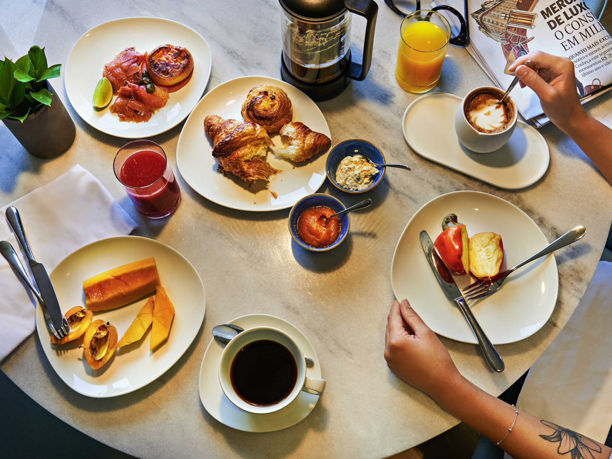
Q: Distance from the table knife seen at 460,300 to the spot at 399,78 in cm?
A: roughly 37.1 cm
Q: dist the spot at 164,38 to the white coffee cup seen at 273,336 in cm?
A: roughly 53.2 cm
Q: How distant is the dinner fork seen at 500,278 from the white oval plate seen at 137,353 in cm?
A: roughly 49.8 cm
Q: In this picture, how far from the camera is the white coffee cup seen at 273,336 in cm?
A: roughly 63.9 cm
